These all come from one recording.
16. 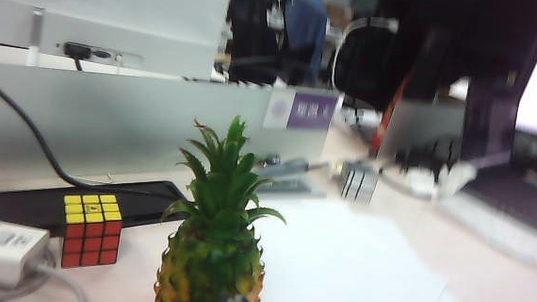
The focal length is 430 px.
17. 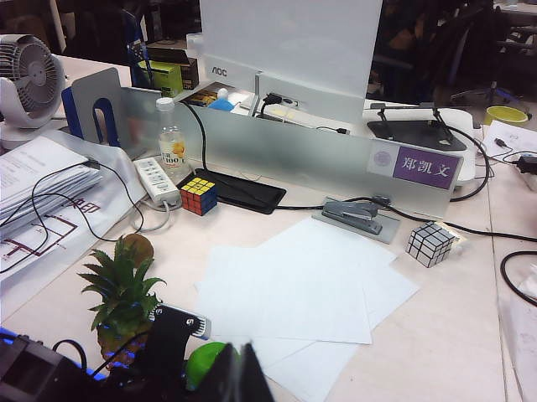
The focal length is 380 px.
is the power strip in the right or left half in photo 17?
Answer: Left.
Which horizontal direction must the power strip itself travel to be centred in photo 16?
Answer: Right.
